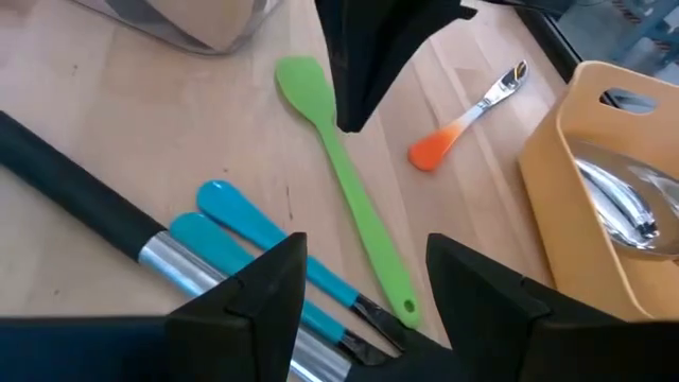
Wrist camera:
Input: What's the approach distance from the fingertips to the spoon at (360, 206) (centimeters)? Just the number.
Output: 9.8
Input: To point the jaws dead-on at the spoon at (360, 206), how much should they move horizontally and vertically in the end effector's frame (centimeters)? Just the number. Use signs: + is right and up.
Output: [0.2, -2.9]
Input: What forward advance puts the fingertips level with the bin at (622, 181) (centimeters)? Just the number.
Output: 12.3
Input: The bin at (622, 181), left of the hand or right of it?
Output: right
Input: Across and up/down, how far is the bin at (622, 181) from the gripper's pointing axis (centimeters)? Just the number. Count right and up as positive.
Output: [18.1, -2.1]
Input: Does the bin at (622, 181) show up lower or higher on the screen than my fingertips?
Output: higher
